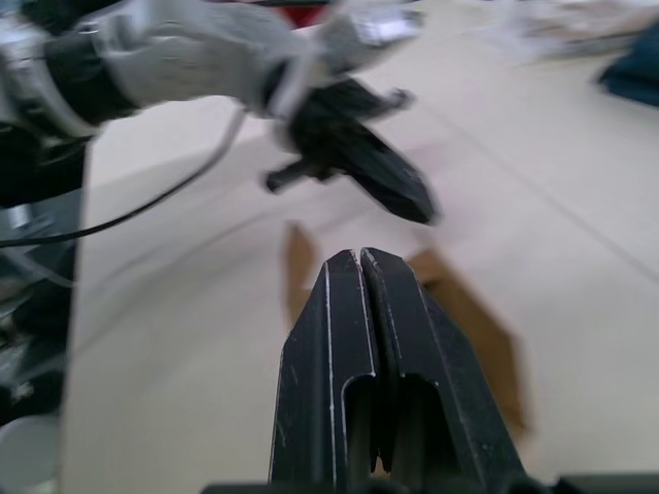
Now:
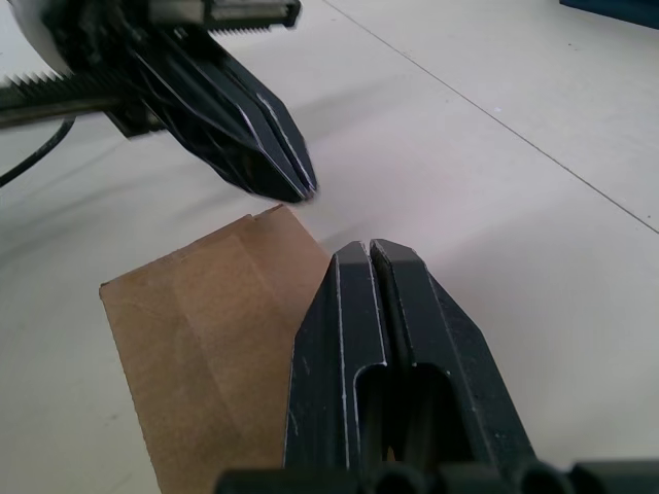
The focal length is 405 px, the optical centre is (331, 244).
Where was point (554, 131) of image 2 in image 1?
[595, 207]
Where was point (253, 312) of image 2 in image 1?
hidden
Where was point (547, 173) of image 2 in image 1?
[588, 243]
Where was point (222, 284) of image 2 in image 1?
hidden
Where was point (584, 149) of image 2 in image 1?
[621, 224]
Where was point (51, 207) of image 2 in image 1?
[201, 259]
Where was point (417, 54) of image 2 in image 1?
[477, 136]
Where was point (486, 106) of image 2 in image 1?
[536, 184]
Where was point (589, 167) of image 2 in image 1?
[624, 239]
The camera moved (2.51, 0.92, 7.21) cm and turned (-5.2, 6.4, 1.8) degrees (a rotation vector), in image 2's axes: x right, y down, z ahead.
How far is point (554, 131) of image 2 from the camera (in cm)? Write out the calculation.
Match in image 1: (595, 207)
Lens distortion: small
Without the rotation = (595, 207) rotated by (5.2, -6.4, -1.8) degrees = (536, 166)
Parallax in y = 166 - 131 = 35 px
Pixels from centre = 166 - 244 = -78 px
Depth = (focal length * move down - pixels from centre * move ahead) / parallax = (405 * 0.92 - (-78) * 7.21) / 35 = (372.6 - (-562.38)) / 35 = 934.98 / 35 = 26.7 cm
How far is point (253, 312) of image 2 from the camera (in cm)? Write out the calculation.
Match in image 1: hidden, so can't triangulate
Estimated depth ≈ 10.9 cm
